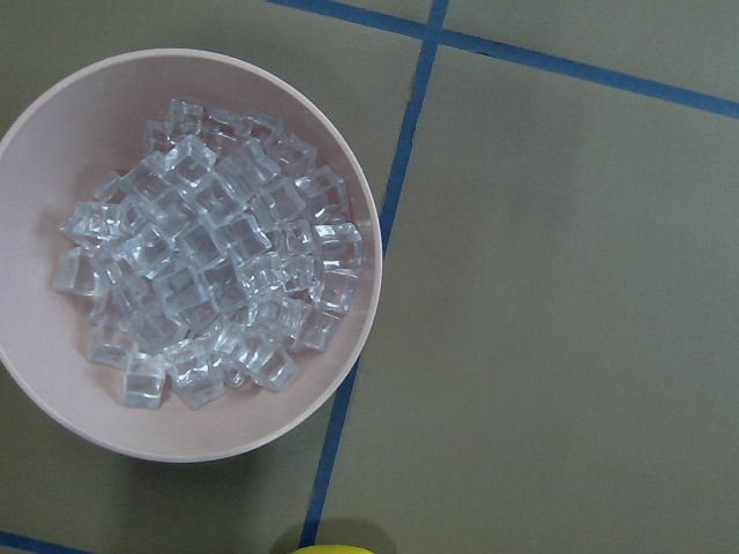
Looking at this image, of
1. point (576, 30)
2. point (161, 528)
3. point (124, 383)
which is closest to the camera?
point (124, 383)

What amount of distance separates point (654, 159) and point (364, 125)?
0.19m

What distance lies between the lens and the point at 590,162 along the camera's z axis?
13.78 inches

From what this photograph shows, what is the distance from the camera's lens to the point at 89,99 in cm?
26.9

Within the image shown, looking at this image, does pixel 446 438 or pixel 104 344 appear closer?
pixel 104 344

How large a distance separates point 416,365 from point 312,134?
0.548 feet

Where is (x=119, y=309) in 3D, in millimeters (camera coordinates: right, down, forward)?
(-145, 20, 309)

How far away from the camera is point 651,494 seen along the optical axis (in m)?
0.36

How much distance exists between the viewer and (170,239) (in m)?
0.30

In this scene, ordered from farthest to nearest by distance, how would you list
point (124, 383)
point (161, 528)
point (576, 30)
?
point (161, 528)
point (576, 30)
point (124, 383)

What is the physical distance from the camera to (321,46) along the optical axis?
1.137ft

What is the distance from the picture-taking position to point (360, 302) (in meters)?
0.29

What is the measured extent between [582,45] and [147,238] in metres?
0.30

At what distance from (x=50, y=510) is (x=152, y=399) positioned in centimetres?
14.9

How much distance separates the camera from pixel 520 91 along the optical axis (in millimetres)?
347

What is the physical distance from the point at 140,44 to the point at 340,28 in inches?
5.14

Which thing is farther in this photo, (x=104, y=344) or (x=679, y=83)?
(x=679, y=83)

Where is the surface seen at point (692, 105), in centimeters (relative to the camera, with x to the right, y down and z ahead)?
(21.0, -11.1, 34.8)

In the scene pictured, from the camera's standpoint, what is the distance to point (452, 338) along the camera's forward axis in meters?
0.36

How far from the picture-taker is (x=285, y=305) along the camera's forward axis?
305mm

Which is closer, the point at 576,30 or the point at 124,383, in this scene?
the point at 124,383

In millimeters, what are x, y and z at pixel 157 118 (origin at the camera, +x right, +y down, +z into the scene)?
(-122, -90, 305)

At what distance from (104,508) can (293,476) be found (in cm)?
13.3
